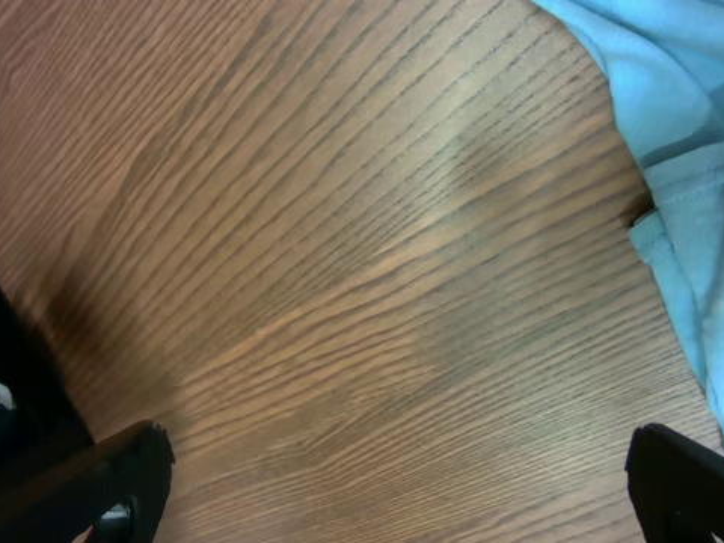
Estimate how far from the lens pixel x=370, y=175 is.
23.4 centimetres

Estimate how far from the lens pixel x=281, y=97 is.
23.7 centimetres

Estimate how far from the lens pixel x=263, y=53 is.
23.3 centimetres

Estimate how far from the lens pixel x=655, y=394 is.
21.8 centimetres

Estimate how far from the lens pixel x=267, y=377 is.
30.4 centimetres

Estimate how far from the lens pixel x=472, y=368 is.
24.9 centimetres

